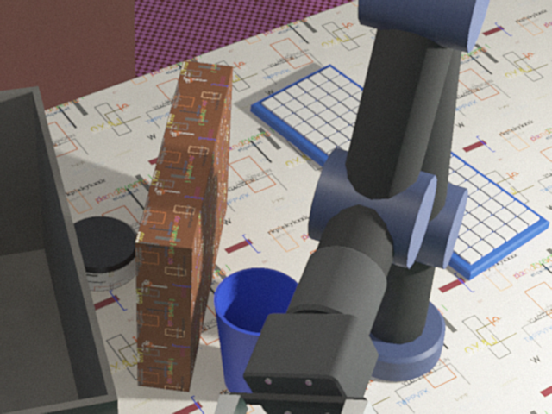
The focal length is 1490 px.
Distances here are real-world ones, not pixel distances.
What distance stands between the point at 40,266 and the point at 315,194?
0.473m

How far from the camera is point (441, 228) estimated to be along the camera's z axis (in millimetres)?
1356

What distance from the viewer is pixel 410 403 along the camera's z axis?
147.2 cm

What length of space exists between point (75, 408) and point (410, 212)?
306 millimetres

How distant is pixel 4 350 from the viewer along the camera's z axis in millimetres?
1489

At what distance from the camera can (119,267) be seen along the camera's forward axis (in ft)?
5.054

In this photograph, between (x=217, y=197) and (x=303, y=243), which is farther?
(x=303, y=243)

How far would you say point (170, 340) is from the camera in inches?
55.74

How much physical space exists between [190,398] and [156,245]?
0.203 m

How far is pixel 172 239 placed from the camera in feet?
4.378

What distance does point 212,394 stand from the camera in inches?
57.74

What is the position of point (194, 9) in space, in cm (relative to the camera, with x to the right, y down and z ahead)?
(-19.1, -46.2, 349.9)

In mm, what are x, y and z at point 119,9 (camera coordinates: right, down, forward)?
(-303, -383, 2889)

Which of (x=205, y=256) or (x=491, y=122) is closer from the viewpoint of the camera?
(x=205, y=256)

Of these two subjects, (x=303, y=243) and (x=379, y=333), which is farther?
(x=303, y=243)

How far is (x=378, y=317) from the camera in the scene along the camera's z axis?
1.466 metres

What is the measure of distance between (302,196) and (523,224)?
9.78 inches
